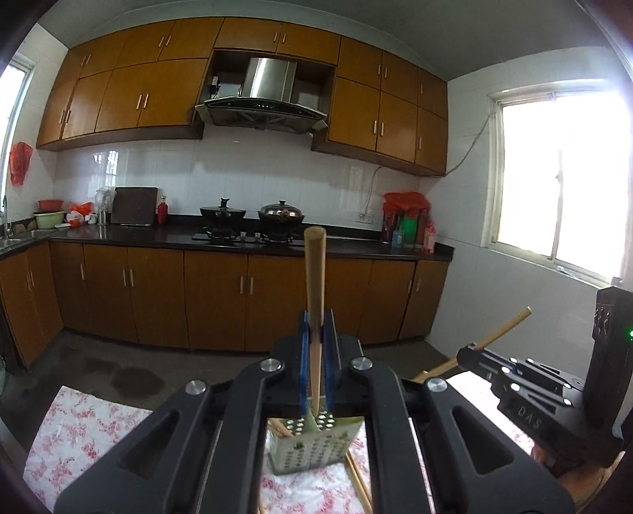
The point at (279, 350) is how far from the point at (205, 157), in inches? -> 76.8 in
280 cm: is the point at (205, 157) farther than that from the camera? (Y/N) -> N
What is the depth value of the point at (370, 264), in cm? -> 159.4 cm
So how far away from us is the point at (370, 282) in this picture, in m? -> 1.626 m
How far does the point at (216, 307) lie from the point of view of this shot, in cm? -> 137.0 cm
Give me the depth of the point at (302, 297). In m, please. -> 1.517 m
